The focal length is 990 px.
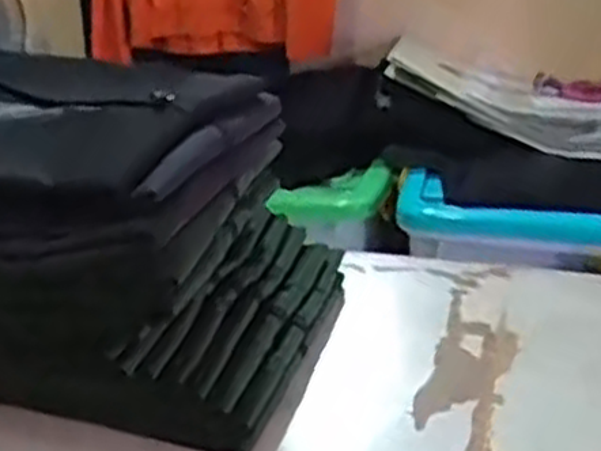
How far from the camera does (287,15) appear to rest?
2.293 m

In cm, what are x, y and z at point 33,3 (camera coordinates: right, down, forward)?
(-67.3, -56.0, 249.4)

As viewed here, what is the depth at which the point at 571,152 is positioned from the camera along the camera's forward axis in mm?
2052

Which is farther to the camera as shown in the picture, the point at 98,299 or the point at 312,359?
the point at 312,359

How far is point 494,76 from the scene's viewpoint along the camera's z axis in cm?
217.9

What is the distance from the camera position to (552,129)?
2.083 meters

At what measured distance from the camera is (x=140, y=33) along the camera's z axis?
241.2 centimetres

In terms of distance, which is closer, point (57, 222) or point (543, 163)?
point (57, 222)

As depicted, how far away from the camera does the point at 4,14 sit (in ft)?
7.761

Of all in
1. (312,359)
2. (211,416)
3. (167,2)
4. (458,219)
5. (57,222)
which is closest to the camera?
(57,222)

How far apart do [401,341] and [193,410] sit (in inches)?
8.70

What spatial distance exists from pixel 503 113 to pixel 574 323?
48.77 inches

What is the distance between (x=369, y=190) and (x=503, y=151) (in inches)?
10.88

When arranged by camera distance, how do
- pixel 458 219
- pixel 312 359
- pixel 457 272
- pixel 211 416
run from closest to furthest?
pixel 211 416 < pixel 312 359 < pixel 457 272 < pixel 458 219

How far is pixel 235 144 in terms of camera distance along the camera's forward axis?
2.566 ft

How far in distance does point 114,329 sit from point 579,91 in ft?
5.815

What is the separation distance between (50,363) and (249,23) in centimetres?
162.1

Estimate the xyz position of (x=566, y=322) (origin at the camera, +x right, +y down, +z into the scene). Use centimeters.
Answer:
(23.5, 8.7, 89.7)

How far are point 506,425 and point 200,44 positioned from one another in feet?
5.802

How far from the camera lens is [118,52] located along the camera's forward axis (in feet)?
8.226

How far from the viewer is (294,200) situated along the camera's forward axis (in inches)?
78.57

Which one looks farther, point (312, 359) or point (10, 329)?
point (312, 359)

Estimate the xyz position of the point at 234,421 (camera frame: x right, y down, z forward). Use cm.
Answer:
(-4.9, 14.8, 74.0)
